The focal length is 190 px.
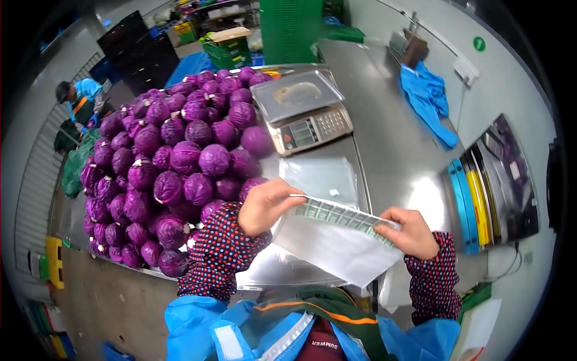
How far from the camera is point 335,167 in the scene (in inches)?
26.93

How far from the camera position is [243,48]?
1.979 meters

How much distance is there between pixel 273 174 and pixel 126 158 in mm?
626

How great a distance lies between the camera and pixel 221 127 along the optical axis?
2.248 ft

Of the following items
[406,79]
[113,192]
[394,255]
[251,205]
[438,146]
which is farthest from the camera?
[406,79]

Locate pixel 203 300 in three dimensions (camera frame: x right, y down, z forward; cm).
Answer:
(-13.2, 20.3, 26.2)

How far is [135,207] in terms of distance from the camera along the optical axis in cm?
50.1

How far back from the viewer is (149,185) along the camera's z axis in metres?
0.560

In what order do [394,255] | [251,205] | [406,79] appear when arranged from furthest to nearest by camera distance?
[406,79] > [394,255] > [251,205]

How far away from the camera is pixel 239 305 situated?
0.863ft

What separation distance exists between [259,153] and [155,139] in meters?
0.409

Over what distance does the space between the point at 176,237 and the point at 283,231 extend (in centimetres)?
35.9

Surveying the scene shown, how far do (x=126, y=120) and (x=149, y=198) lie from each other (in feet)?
1.449

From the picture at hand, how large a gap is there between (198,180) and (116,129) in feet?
1.909

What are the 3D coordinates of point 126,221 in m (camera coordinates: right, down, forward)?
(-0.631, 0.147, 0.565)

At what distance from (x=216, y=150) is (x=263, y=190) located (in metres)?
0.328

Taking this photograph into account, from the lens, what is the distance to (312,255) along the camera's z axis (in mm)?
427

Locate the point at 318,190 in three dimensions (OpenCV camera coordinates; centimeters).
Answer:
(14.0, 1.6, 63.1)

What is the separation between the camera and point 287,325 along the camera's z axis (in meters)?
0.197

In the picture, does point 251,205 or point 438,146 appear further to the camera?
point 438,146

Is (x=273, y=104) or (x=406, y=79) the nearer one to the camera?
(x=273, y=104)

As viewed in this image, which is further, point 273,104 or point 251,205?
point 273,104

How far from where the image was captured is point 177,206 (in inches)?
22.55
